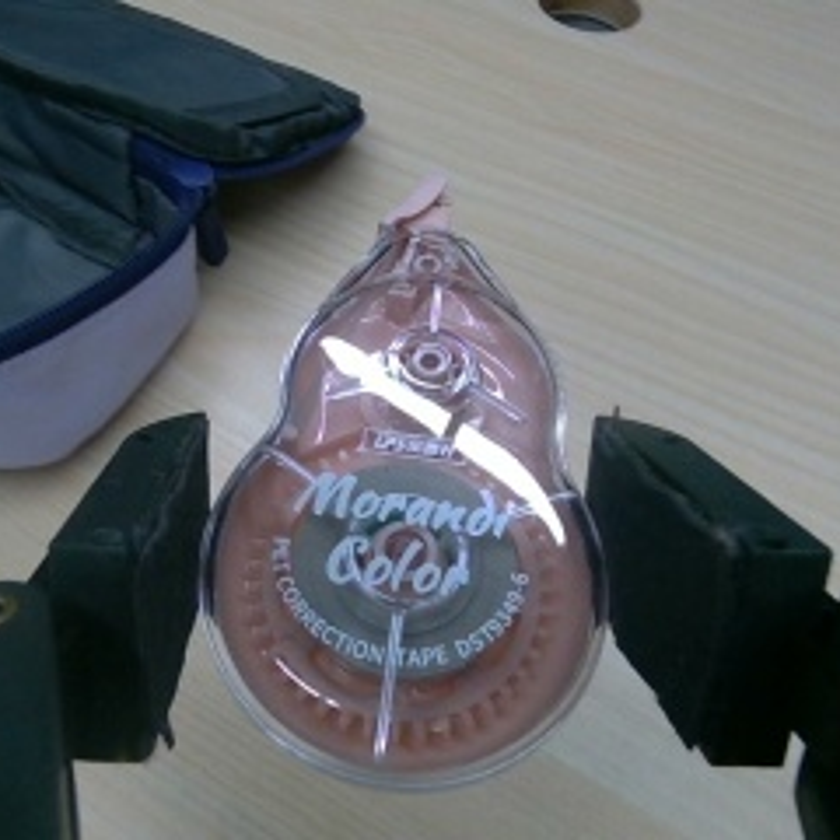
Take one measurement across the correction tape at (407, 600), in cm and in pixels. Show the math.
Real span ≈ 4.2 cm
Edge pixels: (209, 540), (563, 454)
Span in the image = √((563 - 209)² + (540 - 454)²) = 364 px
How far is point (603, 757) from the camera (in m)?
0.179
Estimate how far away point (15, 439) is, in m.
0.192
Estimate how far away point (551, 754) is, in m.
0.179
